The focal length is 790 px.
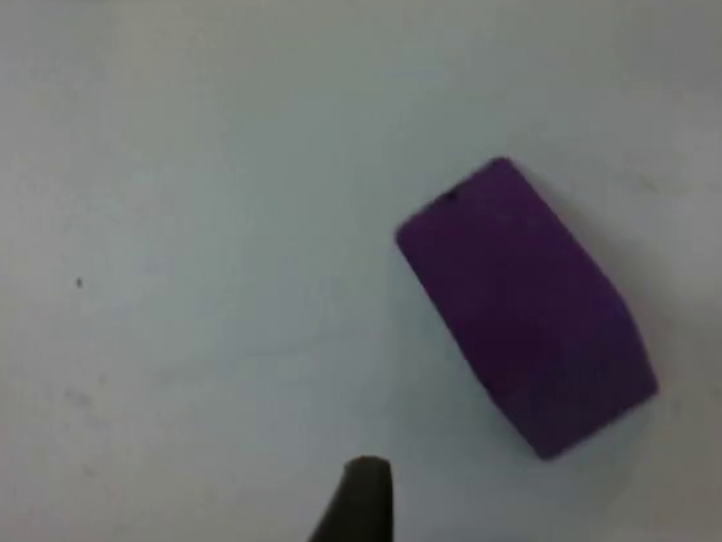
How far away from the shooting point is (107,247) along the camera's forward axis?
0.541ft

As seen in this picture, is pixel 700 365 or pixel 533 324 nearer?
pixel 533 324

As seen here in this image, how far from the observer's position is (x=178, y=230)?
16.4cm

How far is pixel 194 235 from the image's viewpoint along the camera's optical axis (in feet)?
0.540

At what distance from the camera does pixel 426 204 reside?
0.163 metres

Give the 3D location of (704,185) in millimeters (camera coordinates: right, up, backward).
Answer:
(70, 18, -163)

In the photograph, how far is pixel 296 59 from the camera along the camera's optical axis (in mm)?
160

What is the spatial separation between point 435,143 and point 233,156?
4.1cm

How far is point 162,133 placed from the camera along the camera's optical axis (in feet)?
0.530

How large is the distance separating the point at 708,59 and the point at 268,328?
0.343 ft

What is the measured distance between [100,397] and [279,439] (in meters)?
0.039

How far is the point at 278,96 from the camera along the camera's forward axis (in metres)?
0.161

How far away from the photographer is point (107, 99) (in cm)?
16.1

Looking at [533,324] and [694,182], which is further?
[694,182]

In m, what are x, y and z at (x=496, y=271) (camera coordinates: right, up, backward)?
(0.026, 0.000, -0.150)

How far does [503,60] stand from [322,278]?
0.187 feet

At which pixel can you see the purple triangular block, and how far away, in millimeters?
(526, 308), 144 millimeters
